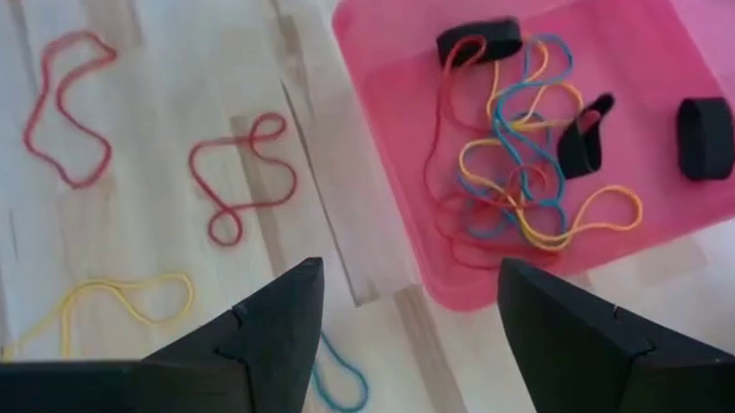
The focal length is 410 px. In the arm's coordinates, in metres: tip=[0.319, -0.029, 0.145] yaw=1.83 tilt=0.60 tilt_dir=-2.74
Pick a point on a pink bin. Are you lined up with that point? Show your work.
Pink bin: at (674, 42)
Spot straight below the gripper: (420, 295)
Error right in the image ≈ 0.186 m
Error up in the image ≈ 0.178 m
Image right, in the arm's axes = (cos(yaw), sin(yaw)) = (cos(1.83), sin(1.83)) = (-0.256, 0.967)
Image up, in the arm's axes = (-sin(yaw), cos(yaw)) = (-0.967, -0.256)
Move = error right × image right + error up × image up = 0.186 × (-0.256, 0.967) + 0.178 × (-0.967, -0.256) = (-0.220, 0.134) m
Target = tip + move = (0.319, -0.029) + (-0.220, 0.134) = (0.099, 0.105) m
Length of the move = √((-0.220)² + 0.134²) = 0.258 m
Lined up (within 0.02 m)? 0.258 ≥ 0.02, so no
